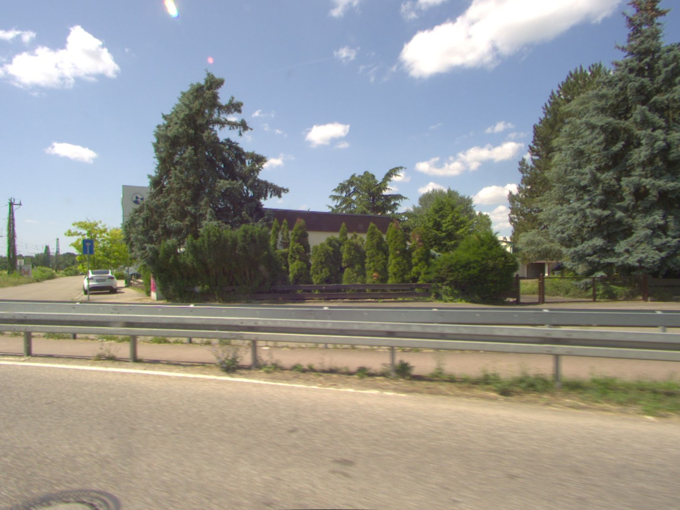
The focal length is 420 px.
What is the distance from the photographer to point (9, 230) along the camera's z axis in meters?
57.8

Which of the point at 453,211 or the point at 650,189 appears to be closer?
the point at 650,189

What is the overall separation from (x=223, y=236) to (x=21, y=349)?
885 cm

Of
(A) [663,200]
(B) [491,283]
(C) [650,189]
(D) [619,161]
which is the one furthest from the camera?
(D) [619,161]

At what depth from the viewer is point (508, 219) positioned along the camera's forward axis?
39.6 meters

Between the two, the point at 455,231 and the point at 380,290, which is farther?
the point at 455,231

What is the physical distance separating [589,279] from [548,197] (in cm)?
1404

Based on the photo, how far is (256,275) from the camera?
16.0 meters

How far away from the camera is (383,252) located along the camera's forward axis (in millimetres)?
16661

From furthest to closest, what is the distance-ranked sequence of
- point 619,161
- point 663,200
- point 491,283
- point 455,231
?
point 455,231
point 619,161
point 663,200
point 491,283

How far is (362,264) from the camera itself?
16.7 meters

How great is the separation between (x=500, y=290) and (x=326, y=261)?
6.73 m

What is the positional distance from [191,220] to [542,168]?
31.1m

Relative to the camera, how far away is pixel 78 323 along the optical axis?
6474mm

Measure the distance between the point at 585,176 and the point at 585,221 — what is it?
244 cm

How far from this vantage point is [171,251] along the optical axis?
1600 cm

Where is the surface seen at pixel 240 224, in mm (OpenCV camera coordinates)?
(-4321, -1273, 18021)

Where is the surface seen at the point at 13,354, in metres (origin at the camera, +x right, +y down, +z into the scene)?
(-5.43, 1.59, 6.74)

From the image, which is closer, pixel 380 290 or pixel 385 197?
pixel 380 290

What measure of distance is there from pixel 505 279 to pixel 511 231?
79.7ft

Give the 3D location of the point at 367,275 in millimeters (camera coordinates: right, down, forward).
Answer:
(1059, 762, 16454)

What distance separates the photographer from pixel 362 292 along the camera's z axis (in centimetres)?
1623

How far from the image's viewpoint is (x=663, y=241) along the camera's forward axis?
1808 cm
